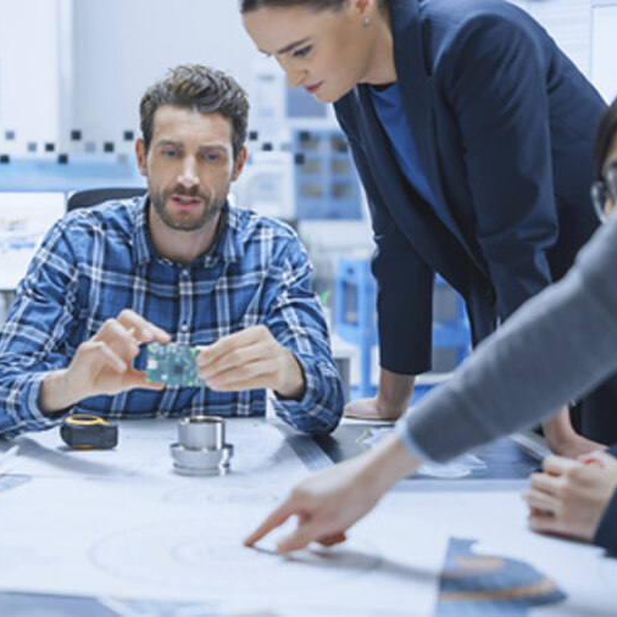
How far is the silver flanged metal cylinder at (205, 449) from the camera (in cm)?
139.8
